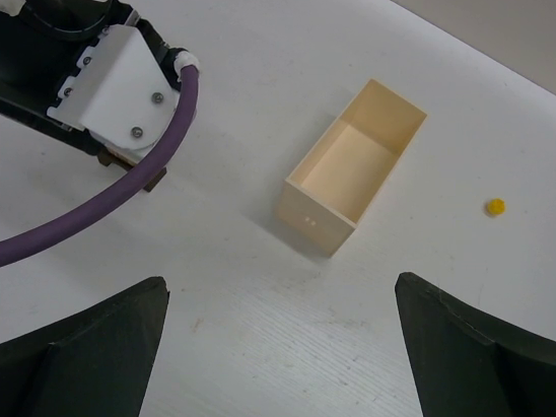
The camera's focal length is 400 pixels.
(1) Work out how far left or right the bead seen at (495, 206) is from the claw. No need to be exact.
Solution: Right by 0.24 m
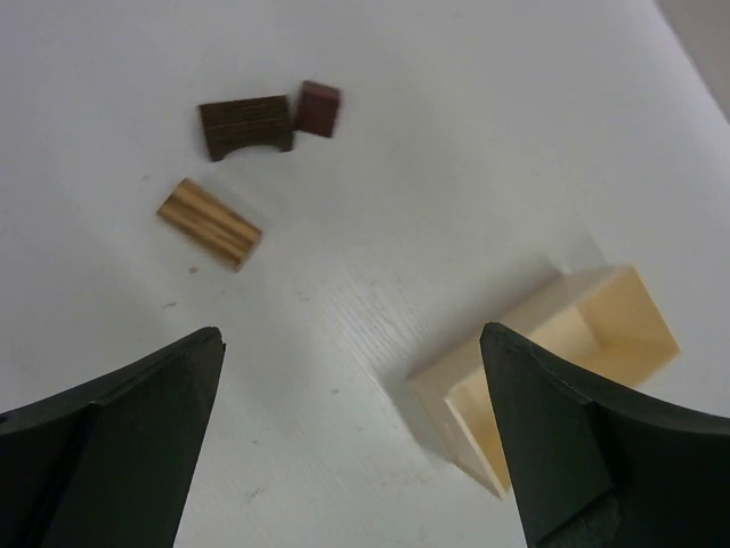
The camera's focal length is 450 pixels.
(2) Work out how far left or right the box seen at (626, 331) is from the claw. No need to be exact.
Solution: Right by 0.20 m
